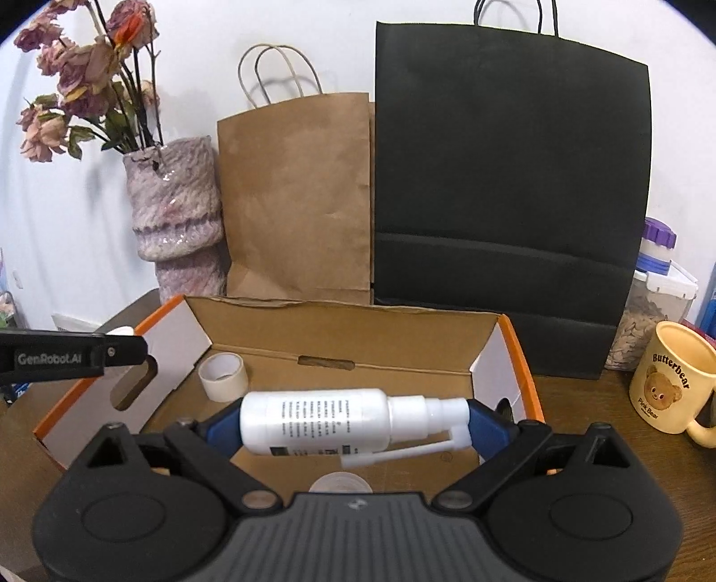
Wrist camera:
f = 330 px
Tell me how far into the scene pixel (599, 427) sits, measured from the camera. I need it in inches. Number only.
3.0
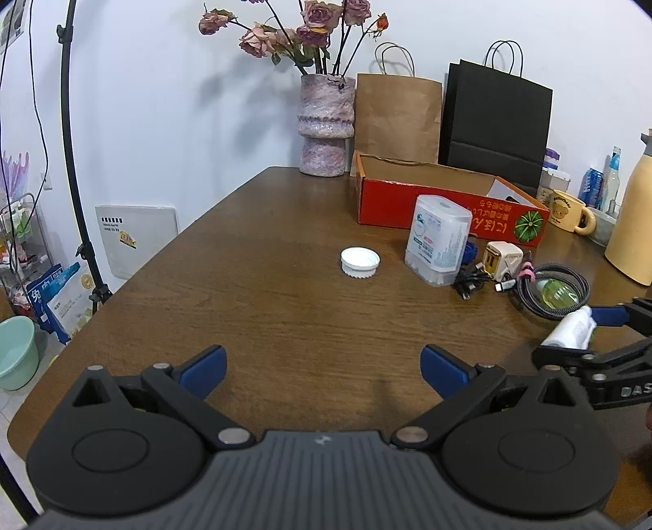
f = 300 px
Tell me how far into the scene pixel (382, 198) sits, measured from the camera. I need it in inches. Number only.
16.4
